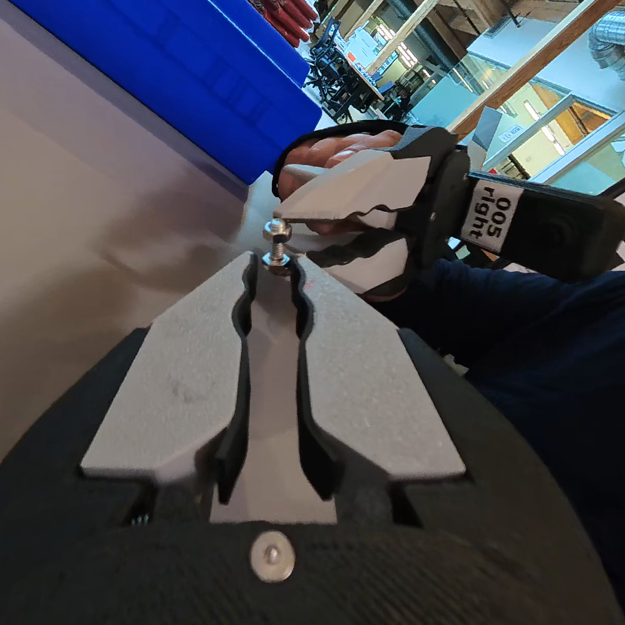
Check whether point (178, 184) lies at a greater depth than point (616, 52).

No

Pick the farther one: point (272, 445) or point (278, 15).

Point (278, 15)

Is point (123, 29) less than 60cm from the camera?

Yes

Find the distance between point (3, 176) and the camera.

17.1cm

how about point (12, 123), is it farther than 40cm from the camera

No

